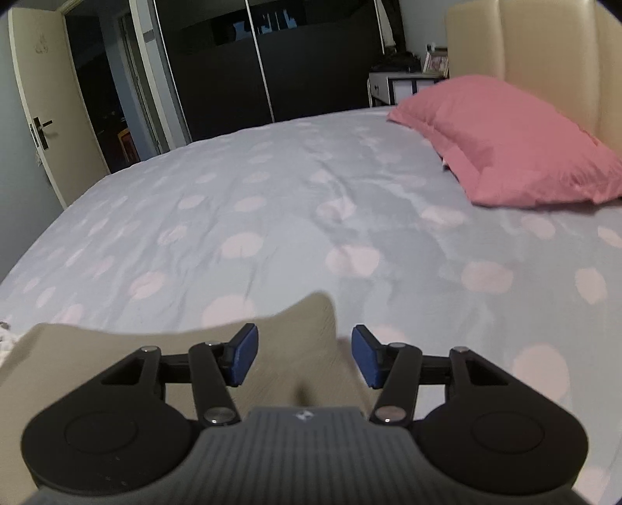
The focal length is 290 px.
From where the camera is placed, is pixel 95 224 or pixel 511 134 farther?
pixel 95 224

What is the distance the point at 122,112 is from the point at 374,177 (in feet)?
12.261

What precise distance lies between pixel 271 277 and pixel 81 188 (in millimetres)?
2249

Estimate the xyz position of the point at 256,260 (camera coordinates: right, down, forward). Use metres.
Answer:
(-0.077, -0.002, 0.416)

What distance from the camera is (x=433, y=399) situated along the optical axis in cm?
20.2

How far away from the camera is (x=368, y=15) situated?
1.444 m

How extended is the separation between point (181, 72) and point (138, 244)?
75.06 inches

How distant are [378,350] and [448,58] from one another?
4.901ft

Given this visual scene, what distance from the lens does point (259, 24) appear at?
1.498 meters

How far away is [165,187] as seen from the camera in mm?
772

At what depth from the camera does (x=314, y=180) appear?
598 millimetres

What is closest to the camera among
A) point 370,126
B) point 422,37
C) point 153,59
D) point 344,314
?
point 344,314

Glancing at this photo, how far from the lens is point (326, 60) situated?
166.6 cm

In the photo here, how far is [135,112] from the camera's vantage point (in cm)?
262.4

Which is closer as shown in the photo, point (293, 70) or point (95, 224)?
point (95, 224)

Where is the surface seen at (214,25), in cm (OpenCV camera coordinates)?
(-67.8, -169.2, 147.7)

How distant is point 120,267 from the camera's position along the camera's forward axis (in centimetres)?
47.2

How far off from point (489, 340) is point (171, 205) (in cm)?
69.5

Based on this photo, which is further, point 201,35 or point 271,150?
point 201,35

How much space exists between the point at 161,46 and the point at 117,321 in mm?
2217

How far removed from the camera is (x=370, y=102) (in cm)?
171.0

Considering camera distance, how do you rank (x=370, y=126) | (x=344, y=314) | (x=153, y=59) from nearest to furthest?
(x=344, y=314) → (x=370, y=126) → (x=153, y=59)

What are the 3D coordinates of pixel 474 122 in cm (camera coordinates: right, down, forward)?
(37.8, -32.3, 53.6)
